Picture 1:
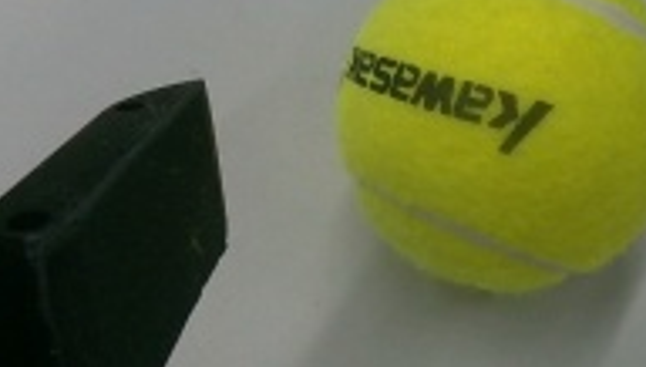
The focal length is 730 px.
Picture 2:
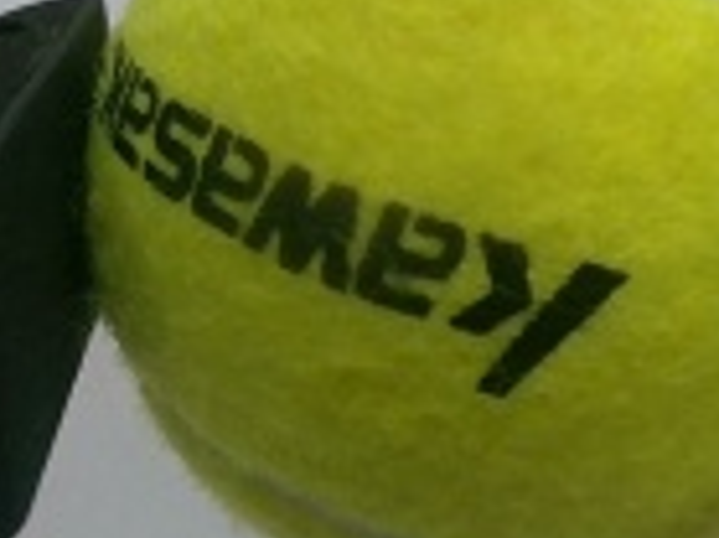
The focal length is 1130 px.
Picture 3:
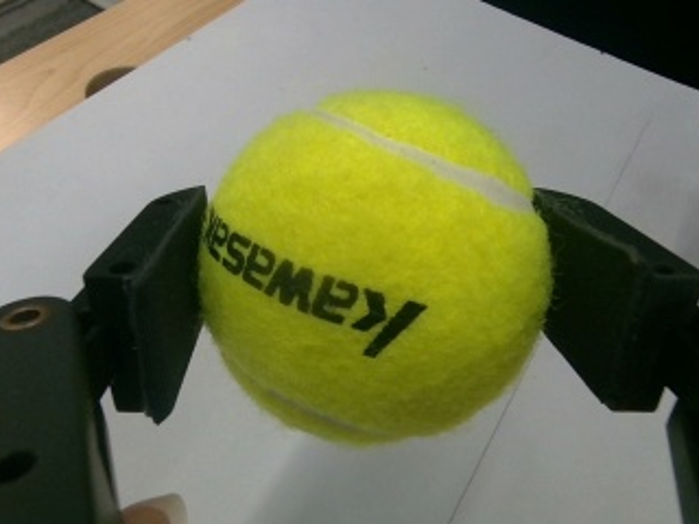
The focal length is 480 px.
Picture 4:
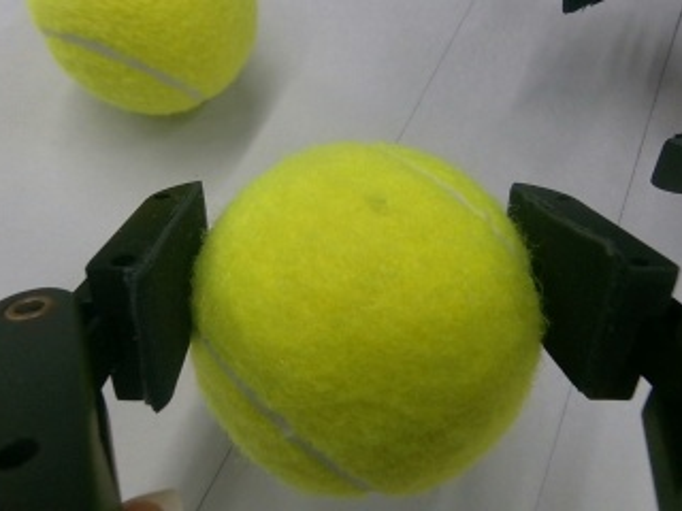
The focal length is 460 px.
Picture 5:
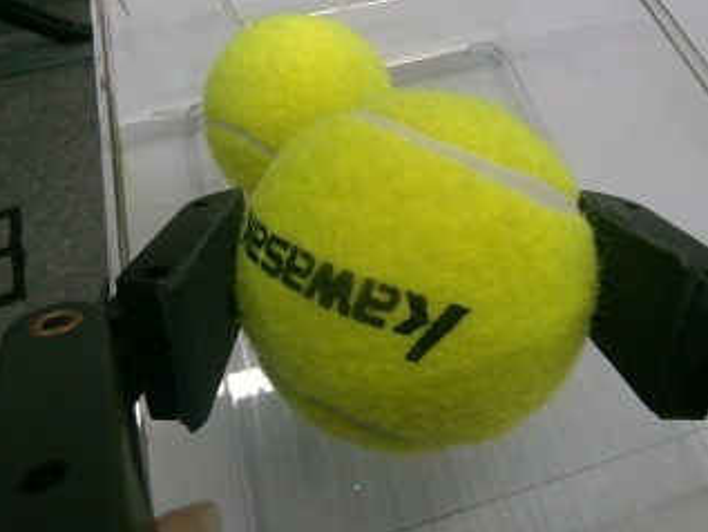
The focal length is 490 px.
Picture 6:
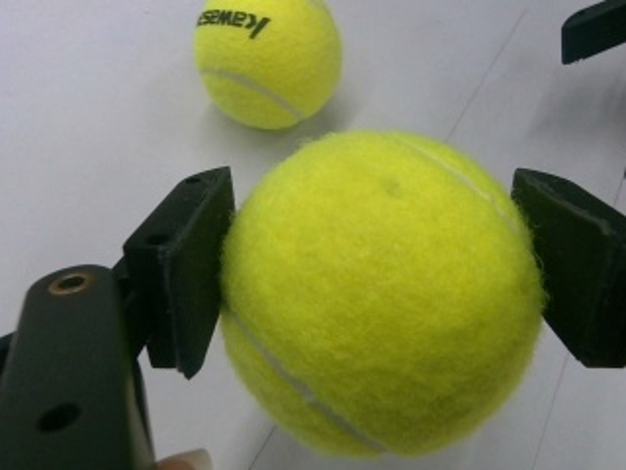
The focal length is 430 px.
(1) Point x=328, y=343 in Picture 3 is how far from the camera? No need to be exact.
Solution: 3 inches
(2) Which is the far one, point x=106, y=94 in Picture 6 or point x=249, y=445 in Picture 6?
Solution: Point x=106, y=94 in Picture 6
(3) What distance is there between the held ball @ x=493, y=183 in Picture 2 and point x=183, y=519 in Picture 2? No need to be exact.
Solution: 7 inches
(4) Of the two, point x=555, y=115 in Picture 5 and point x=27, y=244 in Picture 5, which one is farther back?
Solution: Point x=27, y=244 in Picture 5
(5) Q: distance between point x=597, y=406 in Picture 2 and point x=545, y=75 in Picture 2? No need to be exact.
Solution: 1 inch
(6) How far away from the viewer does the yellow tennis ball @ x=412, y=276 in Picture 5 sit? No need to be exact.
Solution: 3 inches
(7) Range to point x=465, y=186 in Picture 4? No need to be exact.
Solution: 4 inches
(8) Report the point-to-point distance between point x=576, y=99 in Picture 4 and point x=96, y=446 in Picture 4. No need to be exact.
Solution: 9 inches
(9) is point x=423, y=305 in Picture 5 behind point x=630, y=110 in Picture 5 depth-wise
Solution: No
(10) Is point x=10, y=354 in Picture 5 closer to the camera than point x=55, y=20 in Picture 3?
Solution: Yes
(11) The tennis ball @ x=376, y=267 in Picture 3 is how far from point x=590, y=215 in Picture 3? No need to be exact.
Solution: 2 inches
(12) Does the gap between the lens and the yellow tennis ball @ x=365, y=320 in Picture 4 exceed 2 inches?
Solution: Yes
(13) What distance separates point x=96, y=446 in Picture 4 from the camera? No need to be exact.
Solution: 2 inches
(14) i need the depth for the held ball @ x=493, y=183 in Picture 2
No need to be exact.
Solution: 3 inches
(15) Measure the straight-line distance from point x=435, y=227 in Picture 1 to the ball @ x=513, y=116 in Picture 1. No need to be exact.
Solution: 1 inch
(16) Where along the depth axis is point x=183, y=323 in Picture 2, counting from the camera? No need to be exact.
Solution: 4 inches
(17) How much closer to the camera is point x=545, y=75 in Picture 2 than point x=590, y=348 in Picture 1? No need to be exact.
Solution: 3 inches
